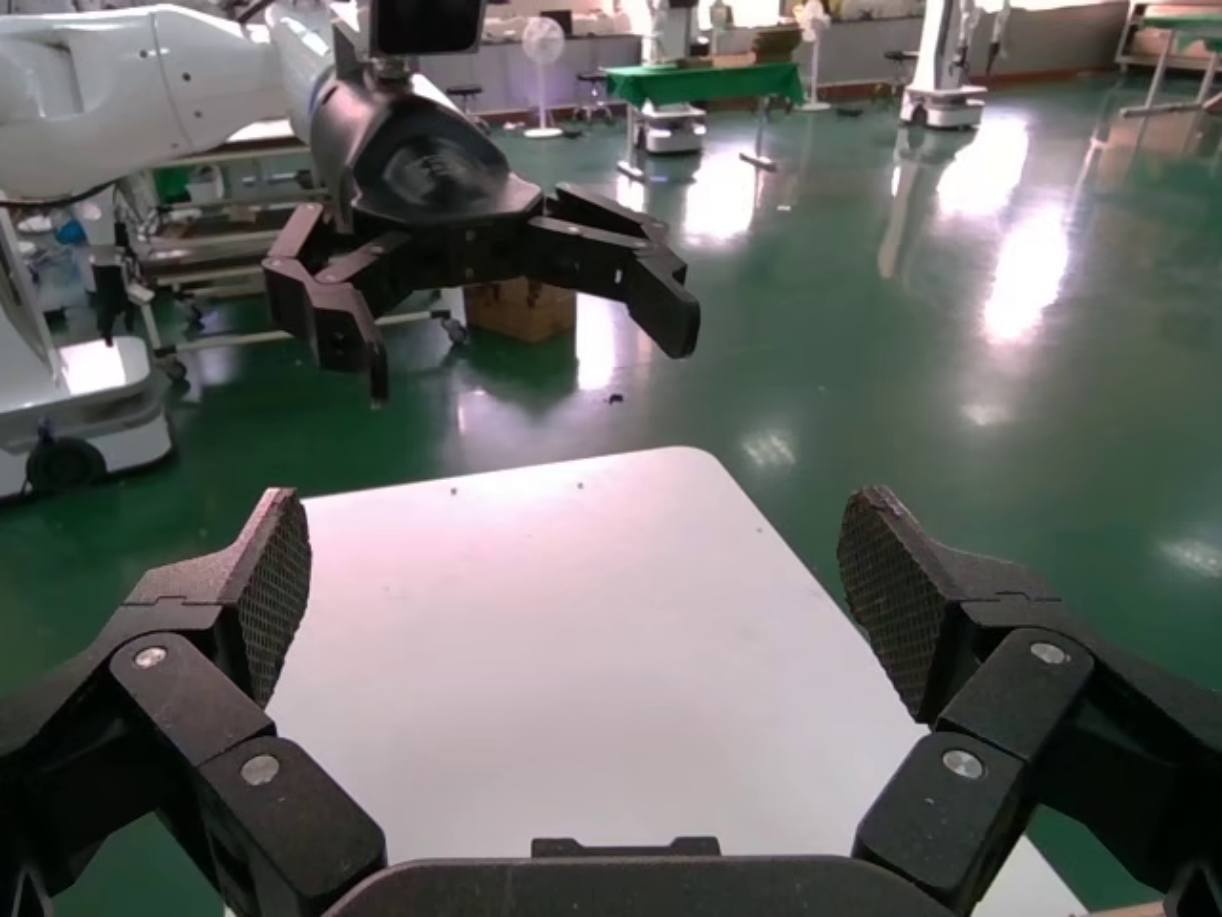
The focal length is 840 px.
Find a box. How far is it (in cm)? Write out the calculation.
Position in the image: (520, 306)
Edges: (466, 310), (575, 310)
Apparent size = 575 - 466 = 109 px
Real size ≈ 40.8 cm
Distance from the camera = focal length × real size / apparent size = 840 × 40.8 / 109 = 314.4 cm
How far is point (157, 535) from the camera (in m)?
2.054
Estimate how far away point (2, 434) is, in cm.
209.3
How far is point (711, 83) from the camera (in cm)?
466.6
